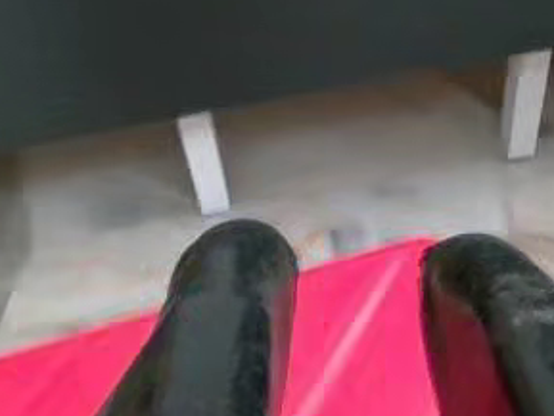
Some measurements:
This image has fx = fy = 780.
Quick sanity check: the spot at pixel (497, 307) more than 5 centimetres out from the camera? yes
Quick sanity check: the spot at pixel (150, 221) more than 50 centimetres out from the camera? yes
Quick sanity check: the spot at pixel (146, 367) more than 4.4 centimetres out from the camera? yes
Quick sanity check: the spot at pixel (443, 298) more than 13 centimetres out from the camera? no
